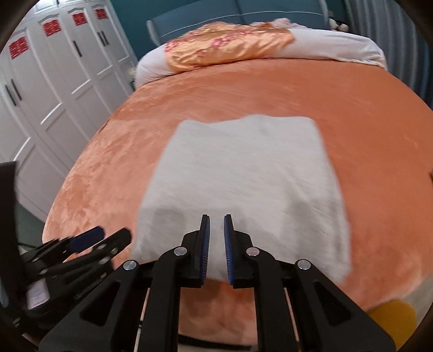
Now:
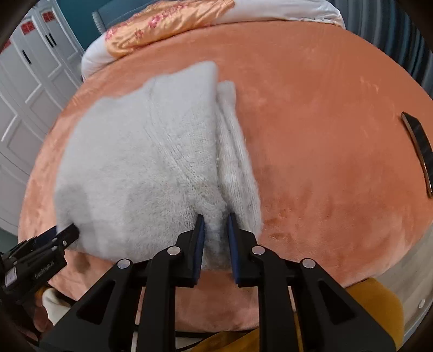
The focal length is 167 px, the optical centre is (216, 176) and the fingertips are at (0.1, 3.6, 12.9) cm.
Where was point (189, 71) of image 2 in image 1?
[294, 121]
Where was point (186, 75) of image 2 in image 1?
[293, 124]
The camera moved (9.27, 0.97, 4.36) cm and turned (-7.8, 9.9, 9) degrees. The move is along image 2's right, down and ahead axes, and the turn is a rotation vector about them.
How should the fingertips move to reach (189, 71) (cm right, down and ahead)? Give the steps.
In image 1: (294, 121)
Lens distortion: too large to triangulate
Depth: about 17.4 cm
Right of the camera: about -3.3 cm
Down from the camera: about -12.9 cm
Offset = (right, down, depth) - fingertips = (-3.3, -12.9, 17.4) - (0.1, 3.6, 12.9) = (-3.4, -16.5, 4.5) cm
Between the fingers? no
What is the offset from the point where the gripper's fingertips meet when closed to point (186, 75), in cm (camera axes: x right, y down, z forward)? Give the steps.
In image 1: (293, 124)
Lens distortion: too large to triangulate
Depth: about 17.0 cm
Right of the camera: about -3.6 cm
Down from the camera: about -12.0 cm
Offset = (right, down, depth) - fingertips = (-3.6, -12.0, 17.0) - (0.1, 3.6, 12.9) = (-3.7, -15.6, 4.1) cm
Between the fingers? no
